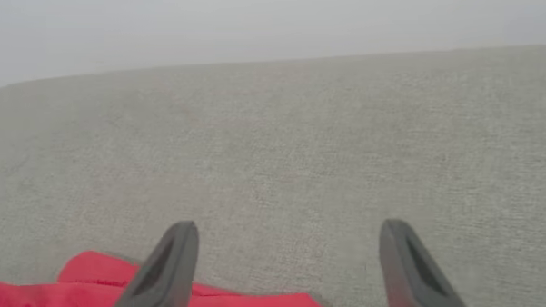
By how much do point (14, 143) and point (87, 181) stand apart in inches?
7.08

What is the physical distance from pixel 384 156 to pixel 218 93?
0.633ft

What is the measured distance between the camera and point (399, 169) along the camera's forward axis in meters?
0.304

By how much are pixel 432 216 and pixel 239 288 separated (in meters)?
0.128

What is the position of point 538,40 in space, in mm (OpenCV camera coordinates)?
(306, -131, 512)

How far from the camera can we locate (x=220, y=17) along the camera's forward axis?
0.624 meters

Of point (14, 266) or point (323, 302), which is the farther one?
point (14, 266)

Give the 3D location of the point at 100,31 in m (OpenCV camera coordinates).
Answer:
(-0.274, -0.194, 0.714)

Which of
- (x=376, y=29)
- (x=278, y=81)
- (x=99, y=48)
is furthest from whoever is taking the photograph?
(x=99, y=48)

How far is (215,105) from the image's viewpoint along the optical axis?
428 millimetres

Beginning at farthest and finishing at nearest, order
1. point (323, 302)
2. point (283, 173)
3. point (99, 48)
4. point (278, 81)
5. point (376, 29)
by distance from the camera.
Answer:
point (99, 48), point (376, 29), point (278, 81), point (283, 173), point (323, 302)

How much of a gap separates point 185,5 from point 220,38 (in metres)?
0.065

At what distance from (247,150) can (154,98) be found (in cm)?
16.1

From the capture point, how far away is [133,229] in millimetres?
350

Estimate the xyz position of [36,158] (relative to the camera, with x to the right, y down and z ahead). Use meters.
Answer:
(-0.252, 0.006, 0.479)

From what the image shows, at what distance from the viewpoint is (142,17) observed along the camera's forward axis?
666 mm

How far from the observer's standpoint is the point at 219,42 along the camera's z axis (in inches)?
25.95

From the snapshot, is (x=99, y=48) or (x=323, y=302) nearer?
(x=323, y=302)

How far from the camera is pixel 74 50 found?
769 mm

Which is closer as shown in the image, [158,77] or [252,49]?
[158,77]

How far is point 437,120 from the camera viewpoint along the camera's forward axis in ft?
1.069

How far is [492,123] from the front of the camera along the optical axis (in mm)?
309

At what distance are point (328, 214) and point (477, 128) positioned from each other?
0.395 feet
